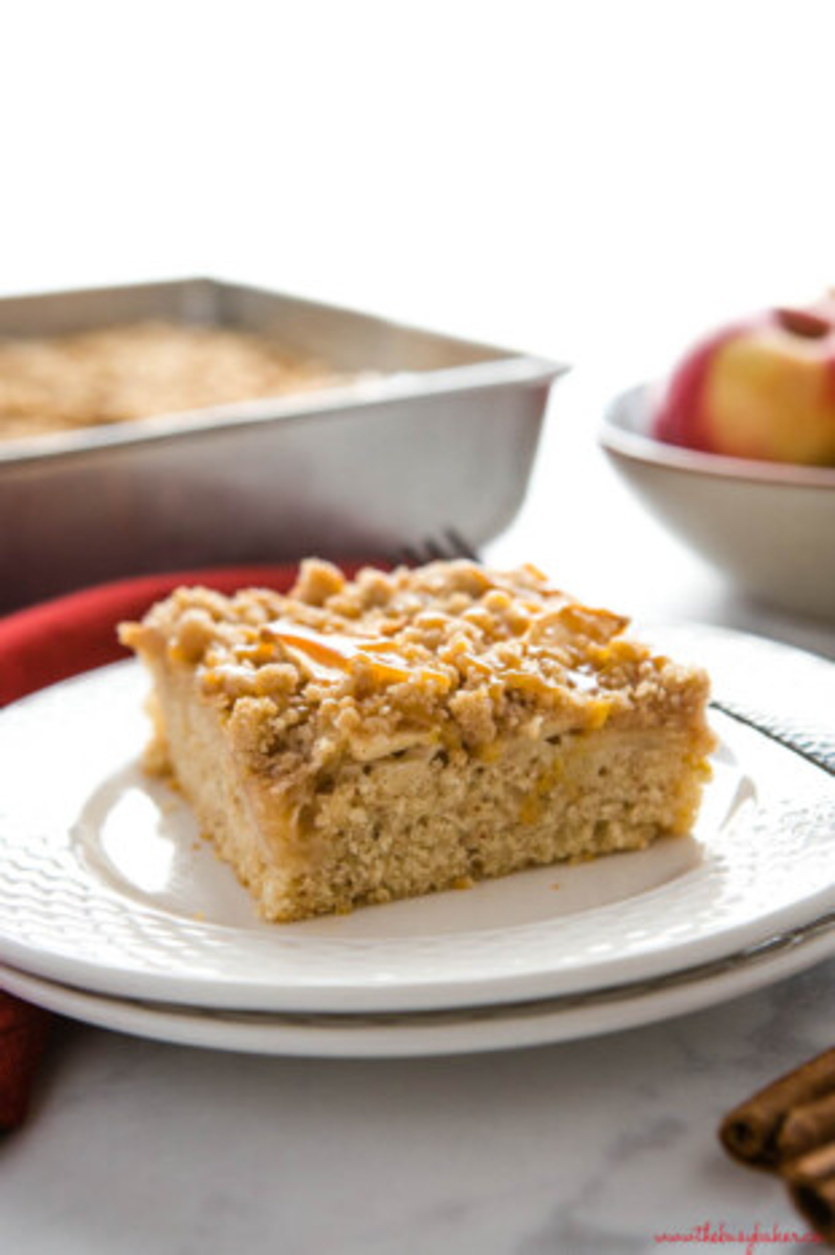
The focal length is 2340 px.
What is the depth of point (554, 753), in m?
0.373
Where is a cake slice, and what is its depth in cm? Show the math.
Location: (417, 732)
Endpoints: (159, 721), (712, 743)
Size in pixels = sqrt((712 - 159)**2 + (743 - 721)**2) = 553 px
Actual size ~ 8.8 cm
Depth = focal length * actual size / size in pixels = 2340 * 8.8 / 553 = 37.2 cm
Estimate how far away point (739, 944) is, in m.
0.327
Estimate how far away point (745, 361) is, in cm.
49.3
